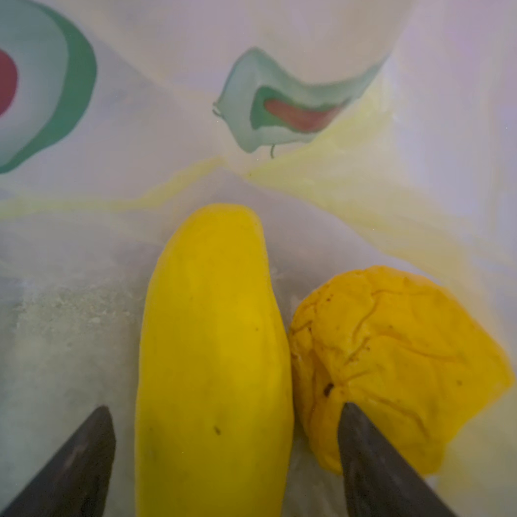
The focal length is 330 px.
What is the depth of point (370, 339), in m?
0.113
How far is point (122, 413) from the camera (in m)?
0.134
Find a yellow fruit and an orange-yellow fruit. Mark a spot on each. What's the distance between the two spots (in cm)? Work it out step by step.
Yellow fruit: pixel (207, 315), depth ≈ 10.9 cm
Orange-yellow fruit: pixel (391, 346), depth ≈ 11.1 cm
Difference in the image plane ≈ 6.2 cm
Depth difference = 11.1 − 10.9 = 0.2 cm
Distance = √(difference in the image plane² + depth difference²) = √(6.2² + 0.2²) = 6.2 cm
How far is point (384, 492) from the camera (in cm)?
6.7
